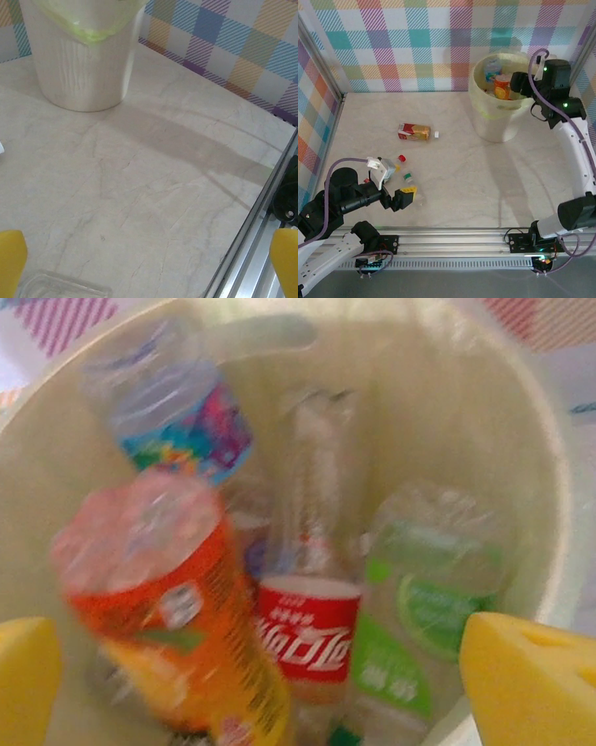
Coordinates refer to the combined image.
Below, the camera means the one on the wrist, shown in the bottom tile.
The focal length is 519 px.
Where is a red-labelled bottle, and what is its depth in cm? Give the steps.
Pixel: (307, 643)
Endpoints: (295, 699), (337, 393)
Size in pixels = sqrt((337 - 295)^2 + (699 - 393)^2) = 309 px
Actual size ≈ 17.1 cm
Distance = focal length * actual size / size in pixels = 519 * 17.1 / 309 = 28.7 cm
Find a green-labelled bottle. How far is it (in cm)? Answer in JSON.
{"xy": [415, 636], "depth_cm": 22.7}
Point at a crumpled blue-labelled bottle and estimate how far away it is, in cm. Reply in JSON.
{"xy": [171, 400], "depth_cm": 26.4}
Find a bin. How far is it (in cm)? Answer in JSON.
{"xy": [467, 380], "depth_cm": 24.0}
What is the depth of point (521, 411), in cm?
20.4
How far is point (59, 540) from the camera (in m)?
0.182
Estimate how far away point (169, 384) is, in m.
0.264
